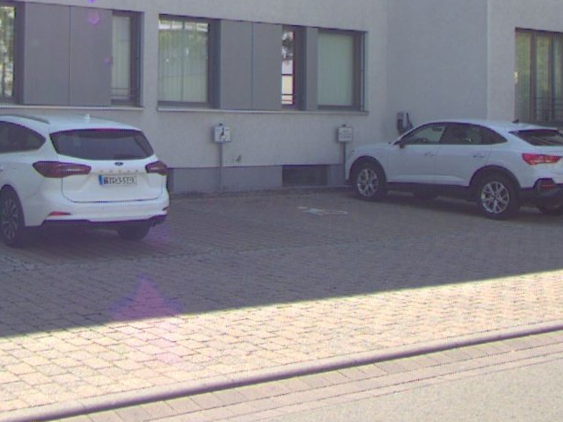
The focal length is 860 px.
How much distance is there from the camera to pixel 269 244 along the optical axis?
33.0 feet

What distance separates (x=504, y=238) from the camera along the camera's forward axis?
11878mm

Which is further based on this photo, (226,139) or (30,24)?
(226,139)

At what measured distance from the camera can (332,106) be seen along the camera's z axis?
62.3 feet

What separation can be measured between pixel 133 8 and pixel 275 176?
15.2 feet

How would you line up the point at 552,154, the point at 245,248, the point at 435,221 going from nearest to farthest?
the point at 245,248 → the point at 435,221 → the point at 552,154

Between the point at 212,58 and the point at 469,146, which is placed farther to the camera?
the point at 212,58

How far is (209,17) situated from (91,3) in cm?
280

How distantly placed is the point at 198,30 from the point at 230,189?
3.22 meters

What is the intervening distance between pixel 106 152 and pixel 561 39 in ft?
45.7

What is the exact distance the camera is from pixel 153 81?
52.7 ft

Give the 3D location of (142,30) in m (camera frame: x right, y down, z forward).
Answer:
(-2.55, -3.18, 15.53)

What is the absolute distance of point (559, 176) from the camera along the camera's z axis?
14629mm

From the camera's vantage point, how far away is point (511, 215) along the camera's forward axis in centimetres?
1446

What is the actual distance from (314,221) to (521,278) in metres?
4.01

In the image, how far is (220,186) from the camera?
16.2 metres

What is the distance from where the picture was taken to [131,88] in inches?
619

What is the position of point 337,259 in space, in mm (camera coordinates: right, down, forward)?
(539, 469, 9419)

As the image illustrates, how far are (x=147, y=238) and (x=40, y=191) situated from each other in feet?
5.08

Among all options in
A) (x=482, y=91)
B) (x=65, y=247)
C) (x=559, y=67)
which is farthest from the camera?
(x=559, y=67)

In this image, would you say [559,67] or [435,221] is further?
[559,67]

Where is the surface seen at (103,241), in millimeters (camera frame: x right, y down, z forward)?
(-2025, 345, 9705)

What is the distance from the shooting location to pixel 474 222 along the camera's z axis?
43.4 feet
